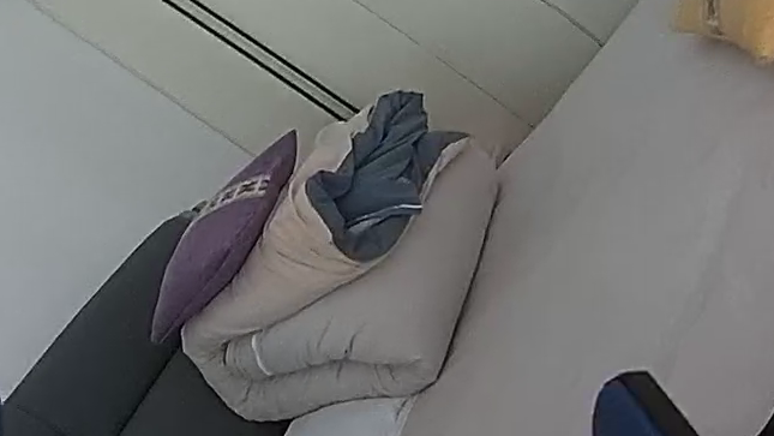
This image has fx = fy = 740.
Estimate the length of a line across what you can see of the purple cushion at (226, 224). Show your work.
Physical size ~ 53.5 cm
Endpoints: (159, 341), (275, 141)
Size in pixels = sqrt((275 - 159)**2 + (341 - 141)**2) = 231 px
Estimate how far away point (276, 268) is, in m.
1.471
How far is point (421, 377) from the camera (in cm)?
136.9
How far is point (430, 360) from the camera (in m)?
1.362
